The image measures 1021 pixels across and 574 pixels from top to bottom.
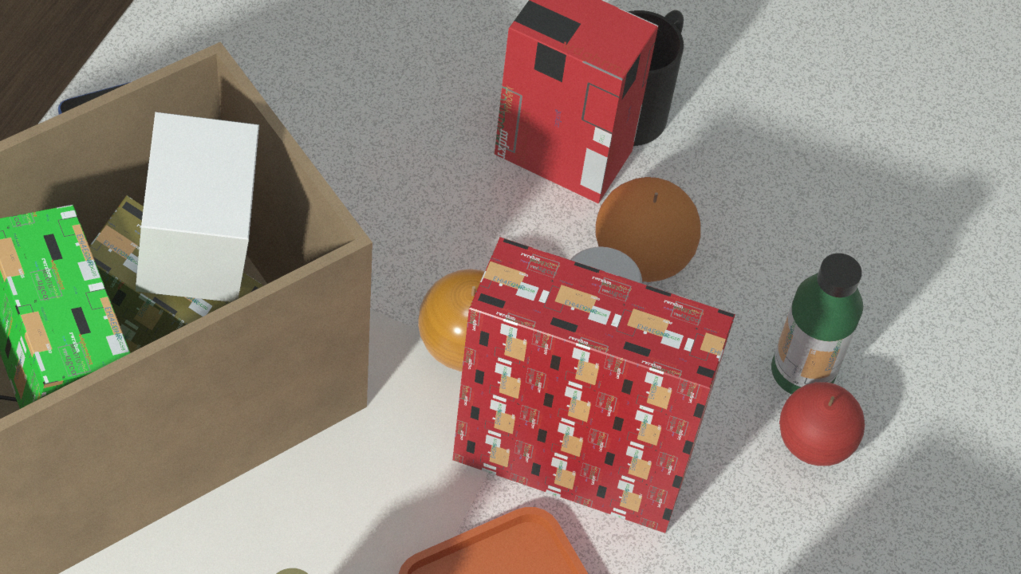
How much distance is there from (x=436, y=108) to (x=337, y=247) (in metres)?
0.33

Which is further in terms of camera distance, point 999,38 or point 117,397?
point 999,38

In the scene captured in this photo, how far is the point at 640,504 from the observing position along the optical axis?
1.49 m

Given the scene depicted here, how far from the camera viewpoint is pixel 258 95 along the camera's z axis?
142.6 centimetres

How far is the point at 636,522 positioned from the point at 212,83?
44.2cm

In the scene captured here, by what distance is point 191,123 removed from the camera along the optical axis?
54.12 inches

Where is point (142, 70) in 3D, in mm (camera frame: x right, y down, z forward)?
(-305, -179, 1709)

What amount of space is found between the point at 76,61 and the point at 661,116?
733 millimetres

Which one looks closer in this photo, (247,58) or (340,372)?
(340,372)

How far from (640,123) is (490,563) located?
40.3 centimetres

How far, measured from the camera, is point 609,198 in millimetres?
1600

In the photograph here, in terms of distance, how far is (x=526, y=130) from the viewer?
5.383 ft

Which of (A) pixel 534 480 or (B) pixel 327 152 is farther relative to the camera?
(B) pixel 327 152

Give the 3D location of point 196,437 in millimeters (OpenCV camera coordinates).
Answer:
(-217, 104, 1426)

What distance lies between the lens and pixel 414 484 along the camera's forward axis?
1518 millimetres

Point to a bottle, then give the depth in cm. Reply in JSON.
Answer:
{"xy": [819, 324], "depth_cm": 150.1}

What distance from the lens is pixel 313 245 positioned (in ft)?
4.77

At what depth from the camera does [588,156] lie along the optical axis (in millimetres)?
1627
